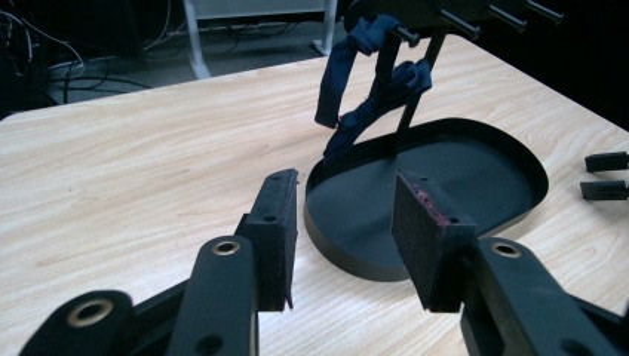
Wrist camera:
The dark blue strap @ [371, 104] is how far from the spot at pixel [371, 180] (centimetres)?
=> 12.8
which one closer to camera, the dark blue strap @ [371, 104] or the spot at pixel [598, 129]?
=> dark blue strap @ [371, 104]
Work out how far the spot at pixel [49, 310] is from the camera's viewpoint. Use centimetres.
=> 24.8
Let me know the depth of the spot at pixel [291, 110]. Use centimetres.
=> 45.3
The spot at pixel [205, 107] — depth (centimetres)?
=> 43.7
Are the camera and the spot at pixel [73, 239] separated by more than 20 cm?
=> yes
